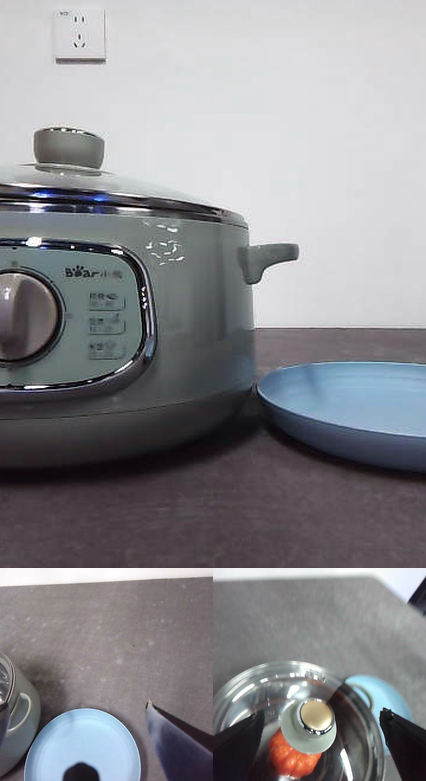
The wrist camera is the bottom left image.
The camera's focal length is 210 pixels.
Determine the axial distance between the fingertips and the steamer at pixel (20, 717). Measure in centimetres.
18.0
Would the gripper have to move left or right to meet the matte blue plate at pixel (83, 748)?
right
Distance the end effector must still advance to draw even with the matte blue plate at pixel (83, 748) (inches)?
7.6
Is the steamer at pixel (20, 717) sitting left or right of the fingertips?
left
